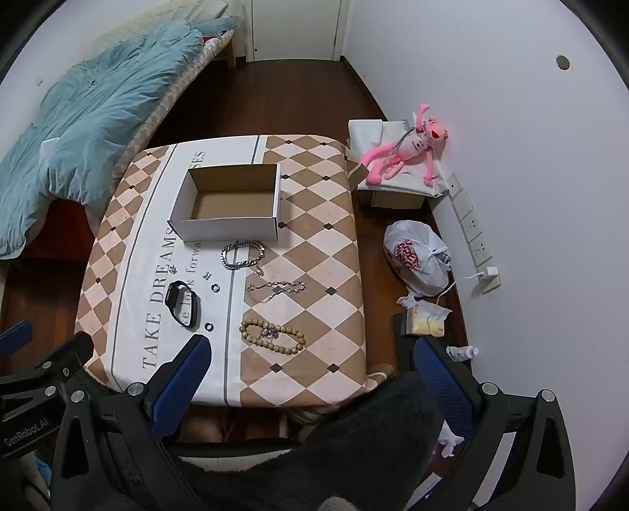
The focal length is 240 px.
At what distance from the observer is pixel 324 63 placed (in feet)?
5.704

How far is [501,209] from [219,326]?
30.17 inches

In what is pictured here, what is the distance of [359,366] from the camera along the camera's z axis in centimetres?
33.9

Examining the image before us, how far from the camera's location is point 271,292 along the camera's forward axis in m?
0.375

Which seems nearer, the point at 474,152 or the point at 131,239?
the point at 131,239

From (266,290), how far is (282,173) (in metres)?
0.251

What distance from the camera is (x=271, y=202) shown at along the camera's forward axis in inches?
17.37

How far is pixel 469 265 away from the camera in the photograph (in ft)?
2.351

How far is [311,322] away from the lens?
36.1 cm

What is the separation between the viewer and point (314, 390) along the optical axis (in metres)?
0.321

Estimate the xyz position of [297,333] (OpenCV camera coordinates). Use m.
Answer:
(-0.023, 0.097, 0.348)

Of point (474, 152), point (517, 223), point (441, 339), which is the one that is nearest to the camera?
point (517, 223)

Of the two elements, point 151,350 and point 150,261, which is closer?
point 151,350

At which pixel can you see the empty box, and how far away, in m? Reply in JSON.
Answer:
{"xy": [232, 232], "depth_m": 0.379}

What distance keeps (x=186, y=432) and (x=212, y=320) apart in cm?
46.6

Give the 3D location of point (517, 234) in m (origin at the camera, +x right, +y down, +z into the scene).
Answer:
(0.564, -0.091, 0.485)

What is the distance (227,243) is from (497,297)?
74.9 centimetres

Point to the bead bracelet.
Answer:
(273, 334)

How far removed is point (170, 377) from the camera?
0.073m
